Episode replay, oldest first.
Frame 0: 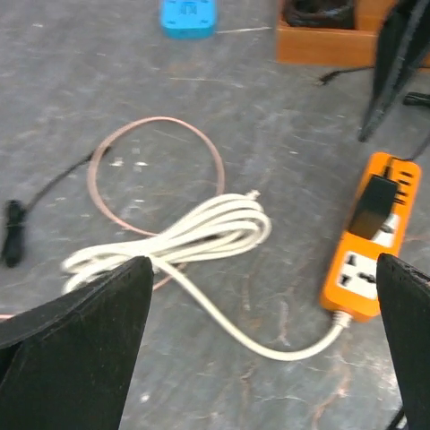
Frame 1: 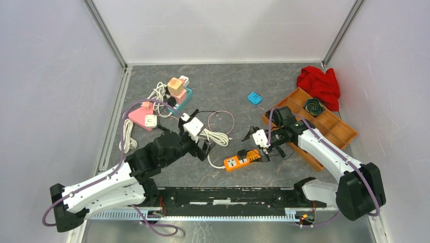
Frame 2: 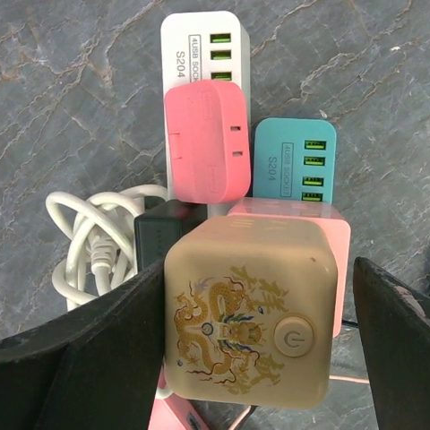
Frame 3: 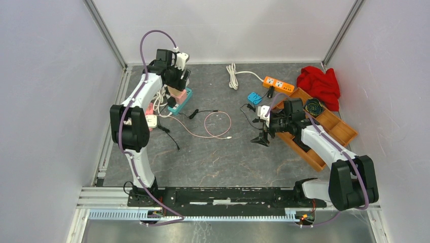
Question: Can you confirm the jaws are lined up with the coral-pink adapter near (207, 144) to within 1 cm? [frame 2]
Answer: No

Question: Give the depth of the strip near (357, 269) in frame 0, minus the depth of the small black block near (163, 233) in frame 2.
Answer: 13.2 cm

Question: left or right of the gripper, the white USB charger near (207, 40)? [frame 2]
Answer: Left

